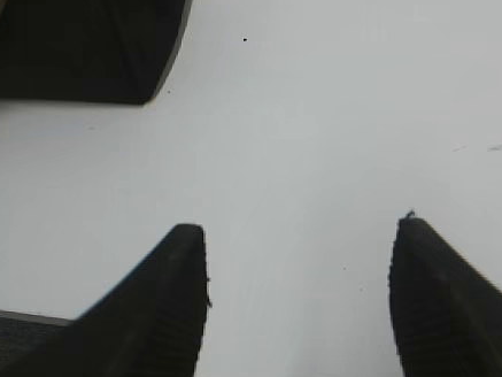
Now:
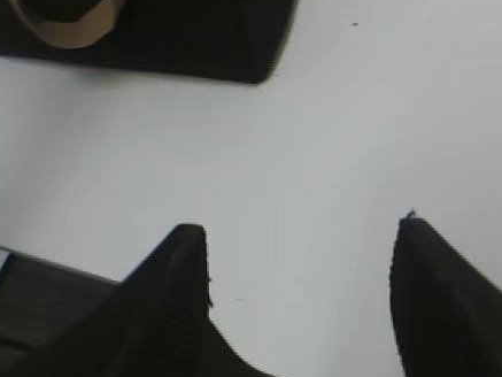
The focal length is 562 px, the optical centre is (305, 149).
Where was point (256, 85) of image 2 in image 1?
[144, 105]
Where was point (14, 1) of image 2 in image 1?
out of view
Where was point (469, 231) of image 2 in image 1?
[360, 220]
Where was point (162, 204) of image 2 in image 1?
[49, 229]
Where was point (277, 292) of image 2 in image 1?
hidden
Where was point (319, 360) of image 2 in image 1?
[224, 363]
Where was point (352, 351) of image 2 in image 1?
[256, 349]
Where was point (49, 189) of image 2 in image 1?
out of view
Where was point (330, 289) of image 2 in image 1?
[230, 291]
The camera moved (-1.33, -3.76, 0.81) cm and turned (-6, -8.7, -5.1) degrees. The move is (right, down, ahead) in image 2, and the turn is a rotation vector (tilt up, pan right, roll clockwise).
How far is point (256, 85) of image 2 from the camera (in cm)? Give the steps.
Match in image 1: (144, 105)
Lens distortion: small
Corrected for the turn = (144, 105) rotated by (6, 8.7, 5.1) degrees = (238, 37)
Parallax in y = 37 - 85 = -48 px
Pixels from centre = 37 - 149 = -112 px
Depth = (focal length · move down - pixels from centre · move ahead) / parallax = (562 · (-3.76) - (-112) · 0.81) / (-48) = (-2113.12 - (-90.72)) / (-48) = -2022.4 / (-48) = 42.1 cm
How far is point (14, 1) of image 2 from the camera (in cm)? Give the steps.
Match in image 1: out of view, so can't triangulate
Estimated depth ≈ 39.8 cm
